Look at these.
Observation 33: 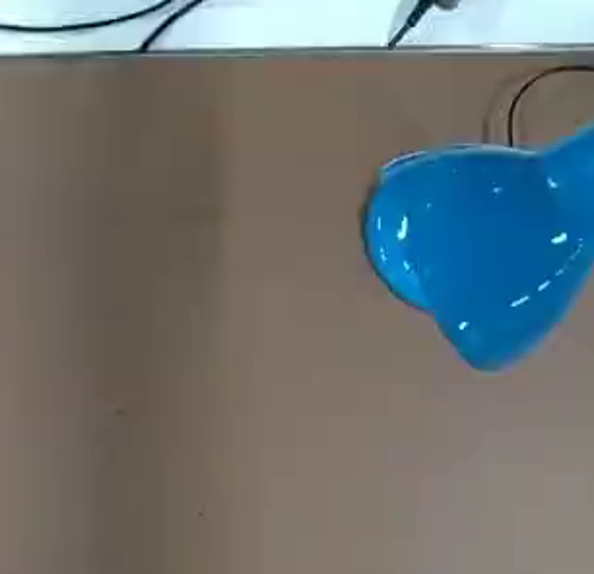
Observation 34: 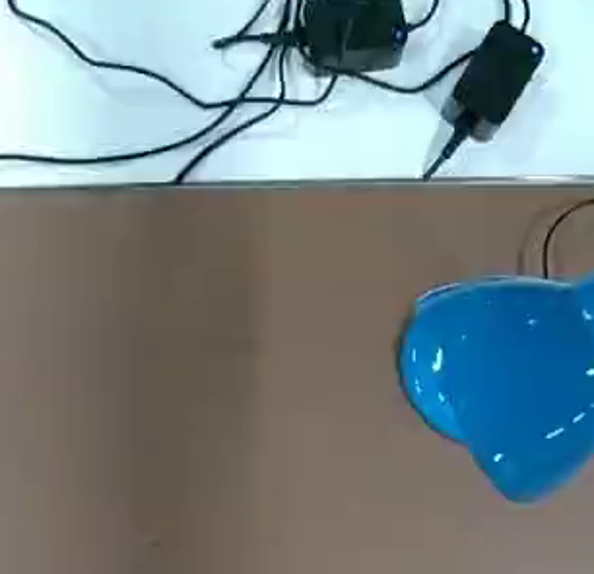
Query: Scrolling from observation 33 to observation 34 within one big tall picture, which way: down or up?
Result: up
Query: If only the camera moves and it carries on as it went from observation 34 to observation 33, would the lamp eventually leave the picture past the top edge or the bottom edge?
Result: the top edge
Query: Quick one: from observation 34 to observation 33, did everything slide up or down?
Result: up
